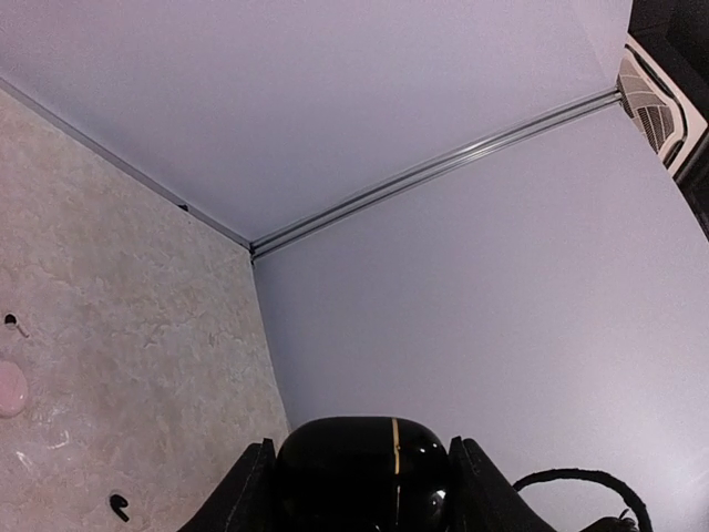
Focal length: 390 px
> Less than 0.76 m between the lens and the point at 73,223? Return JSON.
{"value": true}
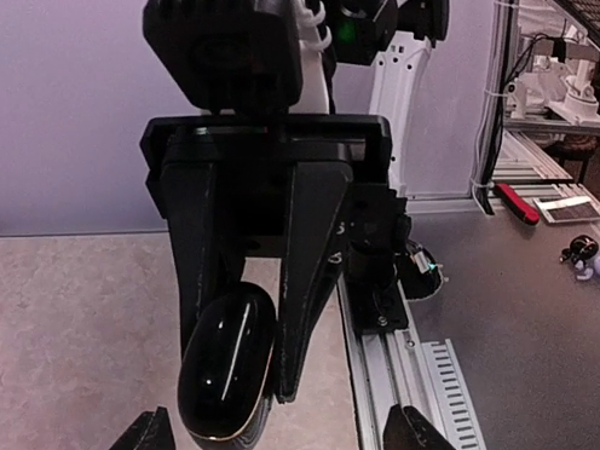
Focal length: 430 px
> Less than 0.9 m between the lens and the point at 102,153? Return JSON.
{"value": true}
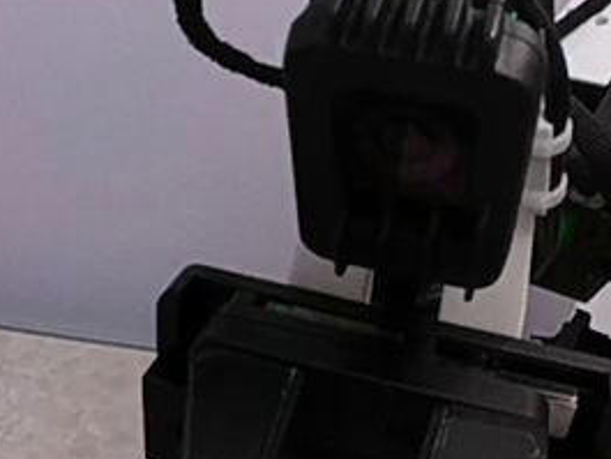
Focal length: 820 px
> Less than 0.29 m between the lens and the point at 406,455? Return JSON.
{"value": true}
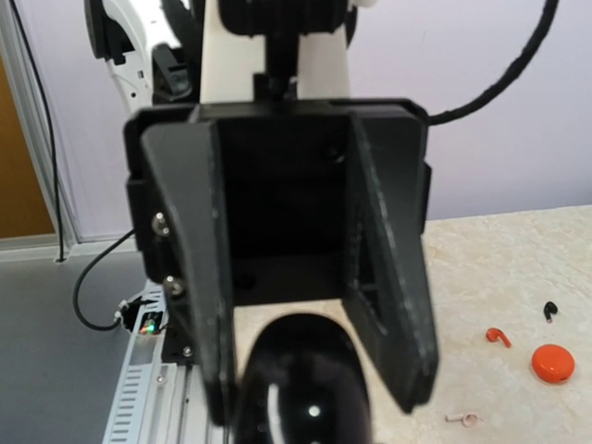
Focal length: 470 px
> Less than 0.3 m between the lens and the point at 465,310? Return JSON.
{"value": false}
